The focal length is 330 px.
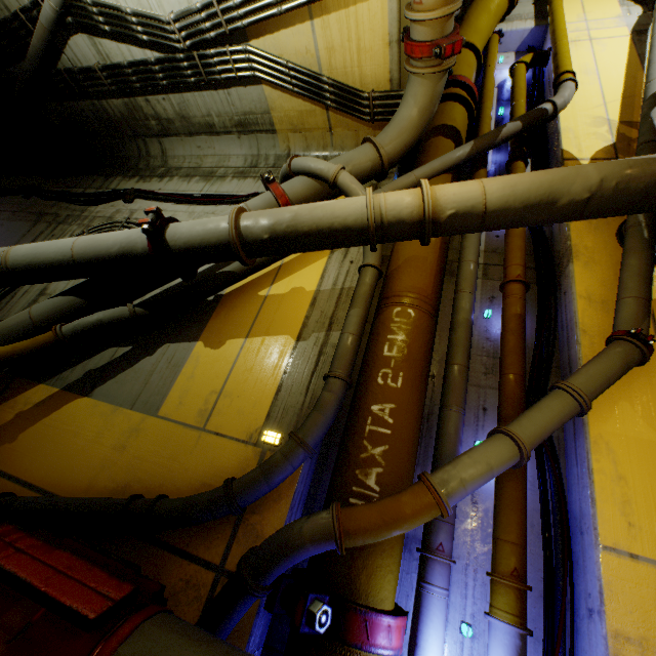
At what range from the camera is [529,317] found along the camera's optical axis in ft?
13.4

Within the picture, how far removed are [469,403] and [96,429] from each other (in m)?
4.32

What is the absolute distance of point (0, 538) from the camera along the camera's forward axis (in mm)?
2260

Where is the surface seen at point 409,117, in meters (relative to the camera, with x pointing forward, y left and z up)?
(4.50, -1.12, 2.89)

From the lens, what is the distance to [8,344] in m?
4.02

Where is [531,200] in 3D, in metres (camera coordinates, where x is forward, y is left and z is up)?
(2.98, -1.85, 1.16)

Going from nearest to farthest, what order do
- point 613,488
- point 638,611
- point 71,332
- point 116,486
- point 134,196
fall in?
point 638,611
point 613,488
point 116,486
point 71,332
point 134,196

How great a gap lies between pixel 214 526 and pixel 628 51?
1007cm

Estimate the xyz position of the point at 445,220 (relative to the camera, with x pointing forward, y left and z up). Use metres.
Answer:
(3.16, -1.13, 1.03)

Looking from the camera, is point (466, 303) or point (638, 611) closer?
point (638, 611)

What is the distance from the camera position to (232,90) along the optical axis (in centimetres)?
561

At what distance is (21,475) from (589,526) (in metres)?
5.67

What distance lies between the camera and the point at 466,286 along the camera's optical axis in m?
4.01

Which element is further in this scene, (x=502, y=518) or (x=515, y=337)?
(x=515, y=337)

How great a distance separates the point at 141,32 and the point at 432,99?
181 inches

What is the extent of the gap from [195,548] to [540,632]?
2.96 meters

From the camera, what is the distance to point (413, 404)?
3.18m

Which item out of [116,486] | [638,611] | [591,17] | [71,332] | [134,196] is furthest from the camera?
[591,17]

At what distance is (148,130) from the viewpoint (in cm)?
680

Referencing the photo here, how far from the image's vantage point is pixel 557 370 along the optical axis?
368 cm

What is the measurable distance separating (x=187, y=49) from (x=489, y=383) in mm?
6562

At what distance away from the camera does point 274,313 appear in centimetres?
430

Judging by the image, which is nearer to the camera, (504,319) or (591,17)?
(504,319)
